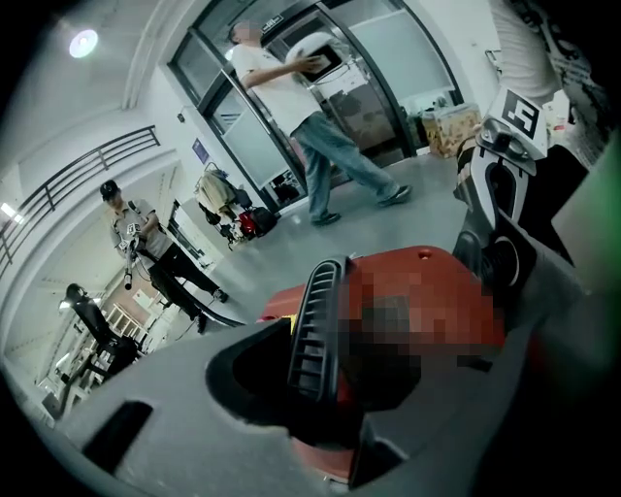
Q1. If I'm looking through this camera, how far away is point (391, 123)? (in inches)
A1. 55.4 in

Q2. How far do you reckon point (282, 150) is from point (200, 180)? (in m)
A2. 1.594 m

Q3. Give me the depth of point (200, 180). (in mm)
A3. 2155 mm

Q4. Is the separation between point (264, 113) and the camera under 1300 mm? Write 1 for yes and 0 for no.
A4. 0

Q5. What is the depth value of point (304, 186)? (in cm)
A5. 236.1 cm

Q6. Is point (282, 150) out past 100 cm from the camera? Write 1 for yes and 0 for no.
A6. 1

